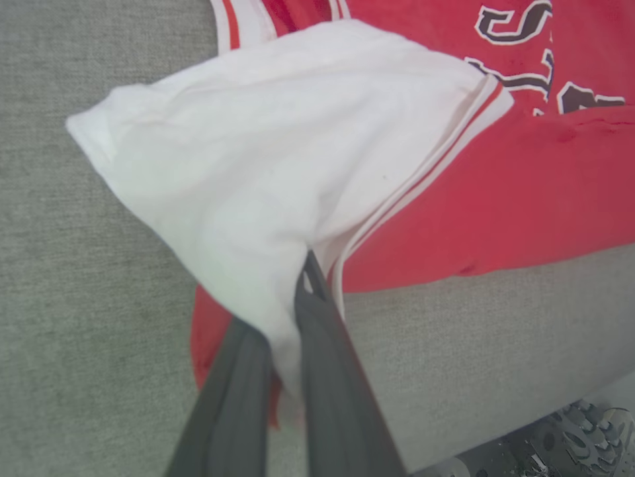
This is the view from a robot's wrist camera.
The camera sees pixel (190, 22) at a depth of 0.128 metres.
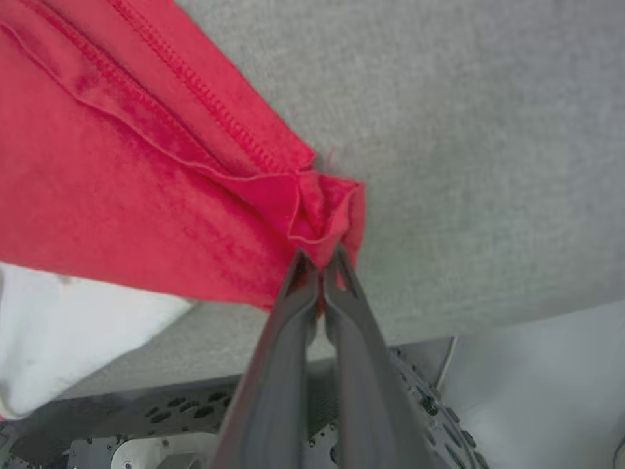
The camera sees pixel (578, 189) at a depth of 0.101 metres.
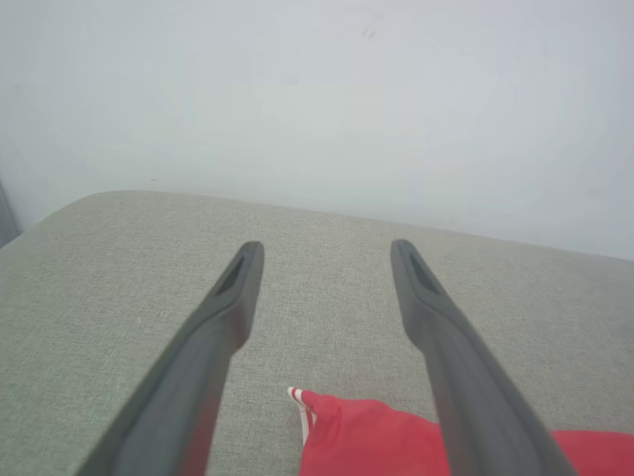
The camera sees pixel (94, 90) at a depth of 0.601 metres.
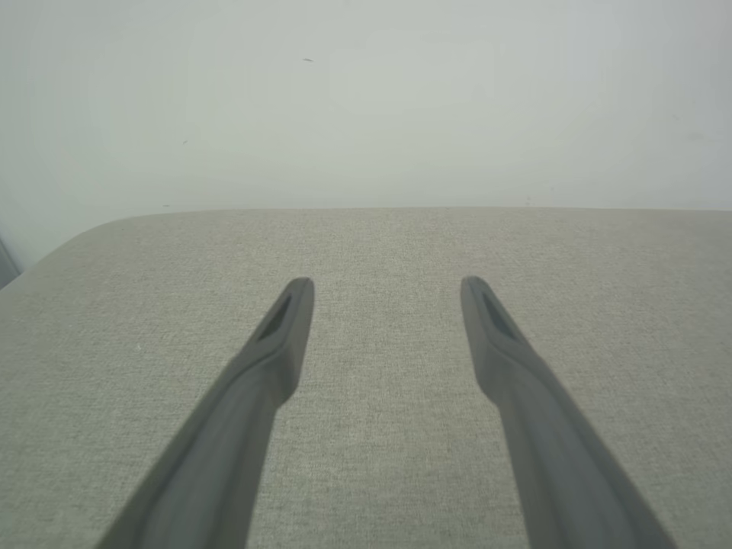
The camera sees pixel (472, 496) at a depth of 0.189 metres.
